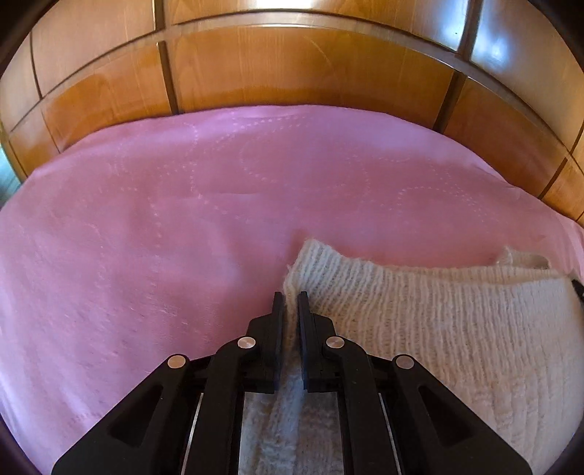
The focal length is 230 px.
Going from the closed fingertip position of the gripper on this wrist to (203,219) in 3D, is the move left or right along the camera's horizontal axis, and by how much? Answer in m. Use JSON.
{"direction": "left", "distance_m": 0.055}

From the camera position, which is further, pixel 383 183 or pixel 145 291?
pixel 383 183

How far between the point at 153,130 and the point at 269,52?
155 millimetres

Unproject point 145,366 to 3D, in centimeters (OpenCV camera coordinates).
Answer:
(-7.5, 6.3, 8.3)

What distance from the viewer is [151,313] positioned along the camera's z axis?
99mm

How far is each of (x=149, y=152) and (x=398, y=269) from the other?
232 millimetres

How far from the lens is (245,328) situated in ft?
0.33

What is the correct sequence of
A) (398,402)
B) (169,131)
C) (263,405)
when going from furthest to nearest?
1. (169,131)
2. (263,405)
3. (398,402)

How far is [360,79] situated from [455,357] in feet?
0.88

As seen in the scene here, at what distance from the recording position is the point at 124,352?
85mm

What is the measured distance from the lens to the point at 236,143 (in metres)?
0.17

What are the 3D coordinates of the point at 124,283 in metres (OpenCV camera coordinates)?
(-0.101, 0.025, 0.106)

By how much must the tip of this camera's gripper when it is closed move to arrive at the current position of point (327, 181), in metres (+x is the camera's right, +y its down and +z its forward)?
(0.026, -0.078, 0.025)

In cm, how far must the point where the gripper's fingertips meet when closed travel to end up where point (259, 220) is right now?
5.2

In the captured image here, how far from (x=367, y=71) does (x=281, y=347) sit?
0.27 meters

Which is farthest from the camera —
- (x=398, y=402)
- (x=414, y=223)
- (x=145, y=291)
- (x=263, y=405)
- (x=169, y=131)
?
(x=169, y=131)

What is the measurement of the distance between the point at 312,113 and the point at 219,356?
8.45 inches

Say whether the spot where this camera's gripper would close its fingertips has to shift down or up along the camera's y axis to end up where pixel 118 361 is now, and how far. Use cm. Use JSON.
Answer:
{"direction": "down", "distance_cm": 3.0}

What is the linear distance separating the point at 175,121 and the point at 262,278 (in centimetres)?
21.7

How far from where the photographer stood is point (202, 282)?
112 millimetres

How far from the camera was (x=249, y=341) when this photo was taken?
7.4 cm

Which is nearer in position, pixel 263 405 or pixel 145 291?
pixel 263 405

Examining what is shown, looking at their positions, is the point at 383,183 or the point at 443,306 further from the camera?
the point at 383,183

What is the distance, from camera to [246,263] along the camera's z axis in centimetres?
11.9

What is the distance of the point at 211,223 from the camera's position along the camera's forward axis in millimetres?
132

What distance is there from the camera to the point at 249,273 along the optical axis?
0.12 meters

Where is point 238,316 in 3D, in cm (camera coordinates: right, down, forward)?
(-2.6, 3.6, 10.4)
